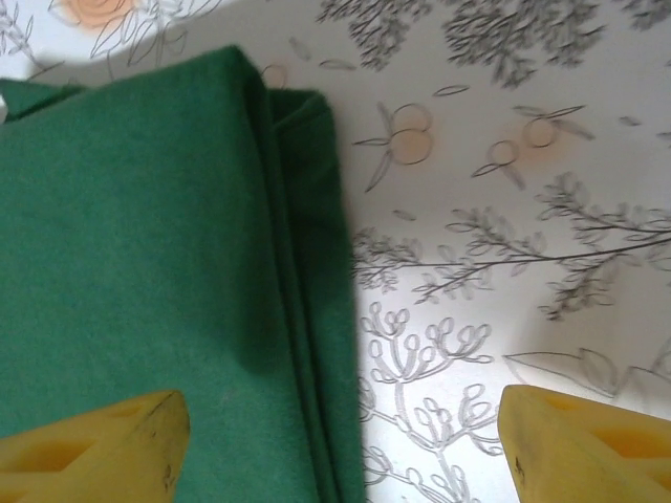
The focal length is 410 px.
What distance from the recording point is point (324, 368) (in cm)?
12.0

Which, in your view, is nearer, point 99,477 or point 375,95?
point 99,477

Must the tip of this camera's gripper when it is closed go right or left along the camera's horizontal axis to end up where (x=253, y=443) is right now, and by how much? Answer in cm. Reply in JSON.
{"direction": "left", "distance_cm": 2.7}

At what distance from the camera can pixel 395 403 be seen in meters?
0.121

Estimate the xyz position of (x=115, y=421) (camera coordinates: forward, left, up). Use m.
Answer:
(0.075, 0.041, -0.032)

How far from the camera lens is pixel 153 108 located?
0.104 m

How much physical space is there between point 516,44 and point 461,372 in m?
0.082

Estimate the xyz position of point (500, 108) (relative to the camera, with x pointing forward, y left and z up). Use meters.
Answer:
(0.095, -0.038, 0.033)

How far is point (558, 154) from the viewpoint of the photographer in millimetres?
92

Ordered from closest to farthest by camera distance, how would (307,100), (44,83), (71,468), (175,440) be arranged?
(71,468), (175,440), (307,100), (44,83)

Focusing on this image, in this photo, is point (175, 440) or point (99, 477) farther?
point (175, 440)

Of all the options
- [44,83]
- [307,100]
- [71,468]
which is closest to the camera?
[71,468]

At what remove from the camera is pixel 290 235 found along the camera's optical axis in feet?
0.375

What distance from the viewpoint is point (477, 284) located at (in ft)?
0.344

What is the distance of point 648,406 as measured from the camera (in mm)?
95

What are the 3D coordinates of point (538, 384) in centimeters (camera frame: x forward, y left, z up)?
(10.4, -5.1, -3.4)

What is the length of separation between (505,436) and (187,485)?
0.365 ft

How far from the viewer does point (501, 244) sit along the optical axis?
10.1 centimetres

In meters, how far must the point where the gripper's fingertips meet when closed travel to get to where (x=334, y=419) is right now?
0.033

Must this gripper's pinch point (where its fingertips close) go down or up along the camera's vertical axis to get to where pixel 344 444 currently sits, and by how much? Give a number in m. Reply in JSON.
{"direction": "down", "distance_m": 0.024}

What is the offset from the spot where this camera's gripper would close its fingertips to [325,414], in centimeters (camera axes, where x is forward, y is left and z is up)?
(2.9, 0.5, -1.3)

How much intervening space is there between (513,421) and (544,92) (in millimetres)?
73

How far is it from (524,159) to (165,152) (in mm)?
90

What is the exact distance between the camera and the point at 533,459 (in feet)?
0.262

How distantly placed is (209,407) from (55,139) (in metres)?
0.092

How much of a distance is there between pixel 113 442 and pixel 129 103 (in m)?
0.082

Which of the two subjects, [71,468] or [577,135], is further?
[577,135]
